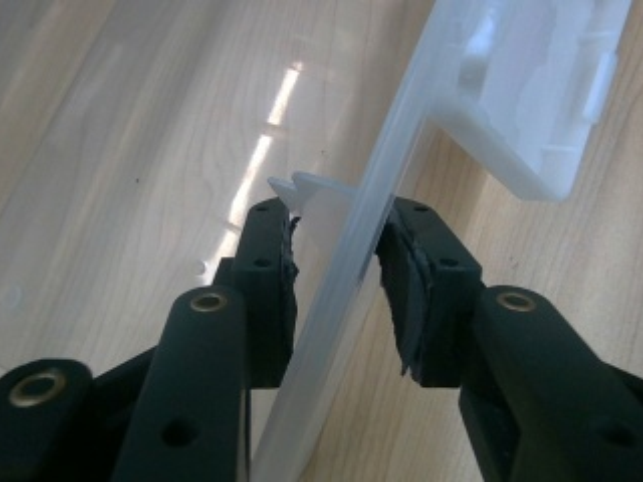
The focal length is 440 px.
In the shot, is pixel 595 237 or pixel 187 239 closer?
pixel 595 237

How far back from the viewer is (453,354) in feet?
0.260

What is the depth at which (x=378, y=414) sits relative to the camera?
0.509ft

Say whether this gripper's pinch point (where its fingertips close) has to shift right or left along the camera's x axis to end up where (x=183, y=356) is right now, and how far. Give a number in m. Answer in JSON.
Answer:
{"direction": "left", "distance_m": 0.026}

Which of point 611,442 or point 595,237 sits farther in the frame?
point 595,237

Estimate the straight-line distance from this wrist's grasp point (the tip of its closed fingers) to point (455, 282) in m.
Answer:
0.041

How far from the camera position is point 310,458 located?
155mm

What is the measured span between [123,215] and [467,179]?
0.480 ft

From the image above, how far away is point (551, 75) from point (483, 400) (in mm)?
89

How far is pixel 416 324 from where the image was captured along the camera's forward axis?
3.15 inches

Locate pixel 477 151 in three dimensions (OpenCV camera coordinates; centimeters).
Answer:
(3.6, -2.1, 10.1)

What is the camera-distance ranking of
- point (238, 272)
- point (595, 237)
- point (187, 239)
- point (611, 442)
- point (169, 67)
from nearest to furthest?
point (611, 442) → point (238, 272) → point (595, 237) → point (187, 239) → point (169, 67)

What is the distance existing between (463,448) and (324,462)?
48mm

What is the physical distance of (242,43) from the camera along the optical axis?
0.202m

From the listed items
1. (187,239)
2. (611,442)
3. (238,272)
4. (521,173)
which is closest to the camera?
(611,442)

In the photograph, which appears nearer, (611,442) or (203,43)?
(611,442)

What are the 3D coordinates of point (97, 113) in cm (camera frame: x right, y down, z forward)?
(-10.9, -6.2, 20.6)

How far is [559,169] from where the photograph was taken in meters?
0.111

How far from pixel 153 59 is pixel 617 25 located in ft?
0.614

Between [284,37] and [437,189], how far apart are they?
10.1 cm

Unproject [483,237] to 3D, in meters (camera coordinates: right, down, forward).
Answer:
(0.060, -0.001, 0.165)

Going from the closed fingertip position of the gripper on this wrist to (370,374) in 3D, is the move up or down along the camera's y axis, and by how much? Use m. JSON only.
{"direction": "down", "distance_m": 0.042}

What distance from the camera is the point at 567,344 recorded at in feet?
0.212

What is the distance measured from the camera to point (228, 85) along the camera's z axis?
198 mm

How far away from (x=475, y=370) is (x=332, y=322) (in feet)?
0.084

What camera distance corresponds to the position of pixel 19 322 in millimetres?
185

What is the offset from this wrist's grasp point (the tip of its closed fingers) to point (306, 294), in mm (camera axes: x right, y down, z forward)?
(-12, 14, 58)
